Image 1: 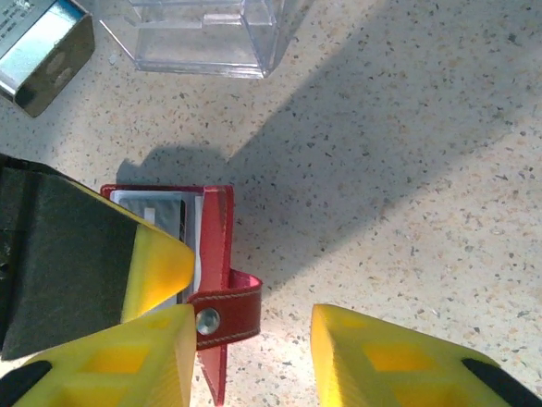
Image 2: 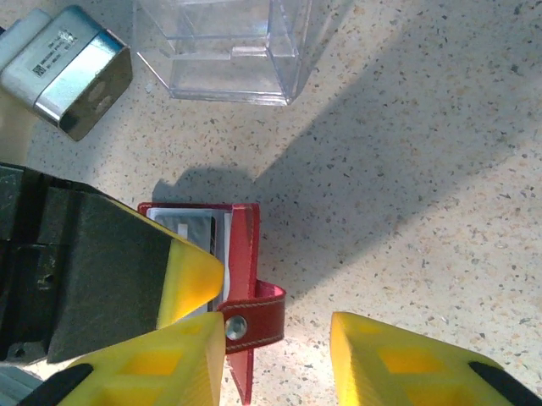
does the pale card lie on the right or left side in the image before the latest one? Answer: Left.
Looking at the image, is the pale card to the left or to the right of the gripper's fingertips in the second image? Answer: Left.
